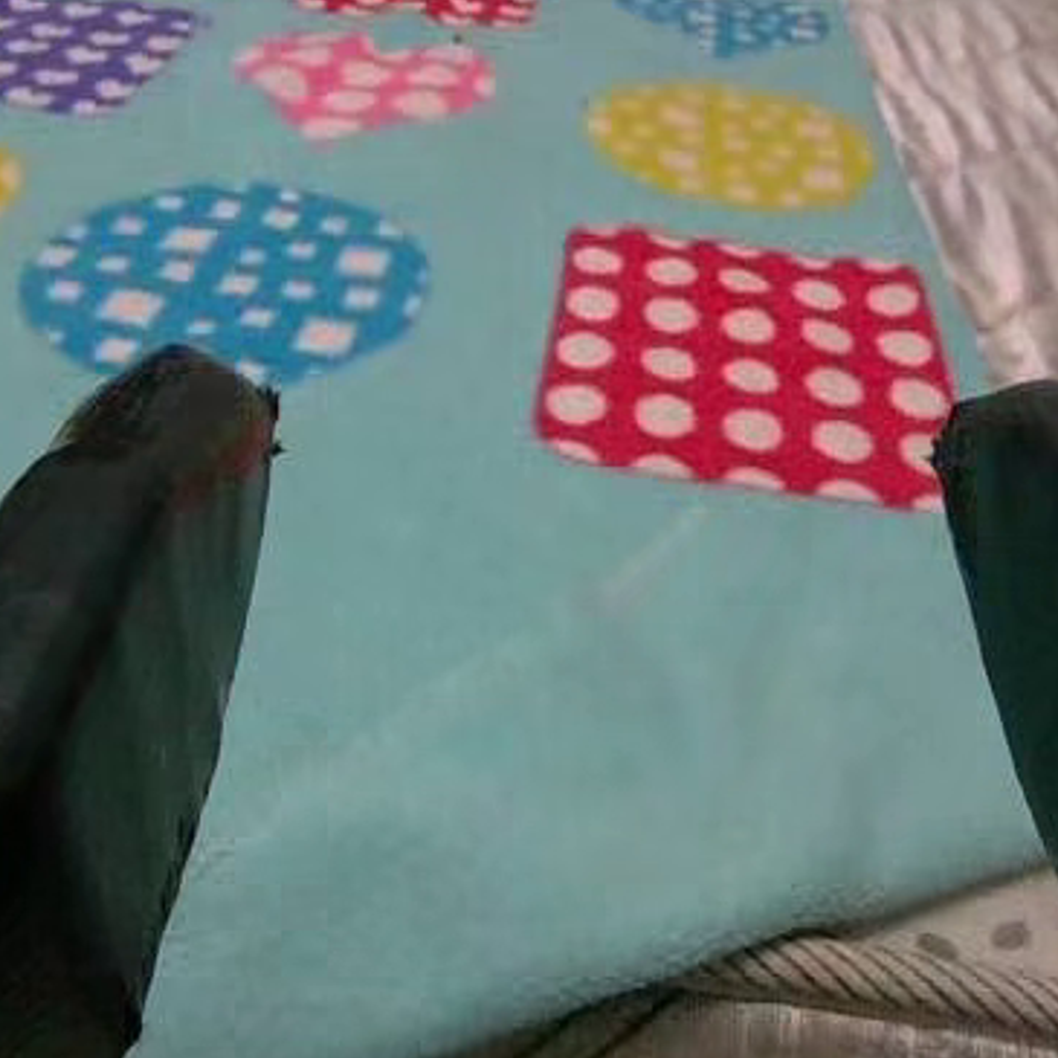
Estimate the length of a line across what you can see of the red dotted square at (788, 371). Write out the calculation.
Real span: about 13.7 cm
Opposite edges: (551, 339), (953, 394)
Apparent span = sqrt((953 - 551)^2 + (394 - 339)^2) = 406 px
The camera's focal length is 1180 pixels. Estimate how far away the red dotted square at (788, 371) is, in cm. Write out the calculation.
Depth = focal length * real span / apparent span = 1180 * 13.7 / 406 = 39.8 cm
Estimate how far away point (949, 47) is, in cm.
71.3
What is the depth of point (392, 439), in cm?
34.8
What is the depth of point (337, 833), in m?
0.235
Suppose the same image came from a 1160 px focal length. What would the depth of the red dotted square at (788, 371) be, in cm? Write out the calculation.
Depth = focal length * real span / apparent span = 1160 * 13.7 / 406 = 39.1 cm
